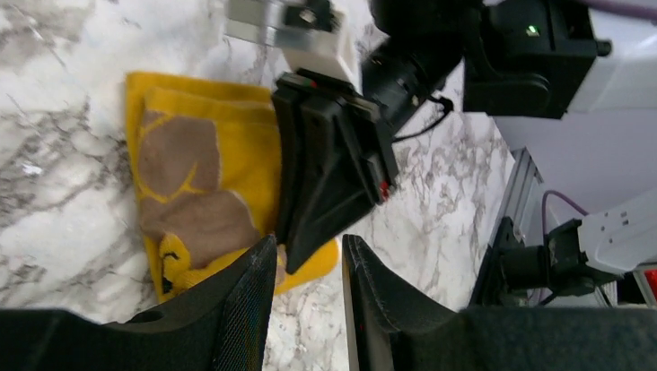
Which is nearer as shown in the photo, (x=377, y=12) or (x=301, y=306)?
(x=377, y=12)

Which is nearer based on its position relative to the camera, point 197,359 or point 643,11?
point 197,359

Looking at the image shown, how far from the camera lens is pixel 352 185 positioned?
275 mm

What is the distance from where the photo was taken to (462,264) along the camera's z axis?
1.712 ft

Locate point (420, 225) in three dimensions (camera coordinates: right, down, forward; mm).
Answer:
(112, 49, 475)

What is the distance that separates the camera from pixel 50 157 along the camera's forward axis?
0.744 ft

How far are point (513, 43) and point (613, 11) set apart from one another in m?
0.073

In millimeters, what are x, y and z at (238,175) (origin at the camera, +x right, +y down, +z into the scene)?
(-66, -8, 286)

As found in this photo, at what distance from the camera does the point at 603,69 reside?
0.803 ft

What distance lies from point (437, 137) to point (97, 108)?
43.8 centimetres

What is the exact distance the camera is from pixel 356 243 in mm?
131

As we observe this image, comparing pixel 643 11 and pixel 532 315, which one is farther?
pixel 643 11

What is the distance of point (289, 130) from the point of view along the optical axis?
0.251 metres

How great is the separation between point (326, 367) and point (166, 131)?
0.748ft

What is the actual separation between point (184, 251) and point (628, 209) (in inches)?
18.30

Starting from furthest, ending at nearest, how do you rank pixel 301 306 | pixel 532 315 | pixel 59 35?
pixel 301 306 → pixel 59 35 → pixel 532 315

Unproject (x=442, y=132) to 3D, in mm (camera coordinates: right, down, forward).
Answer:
(170, -79, 579)

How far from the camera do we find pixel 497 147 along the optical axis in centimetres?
71.5

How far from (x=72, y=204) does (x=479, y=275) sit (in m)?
0.502

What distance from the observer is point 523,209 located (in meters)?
0.714

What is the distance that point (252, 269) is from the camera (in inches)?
4.14

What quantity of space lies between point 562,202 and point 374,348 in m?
0.889

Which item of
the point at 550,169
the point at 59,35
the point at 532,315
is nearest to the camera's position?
the point at 532,315
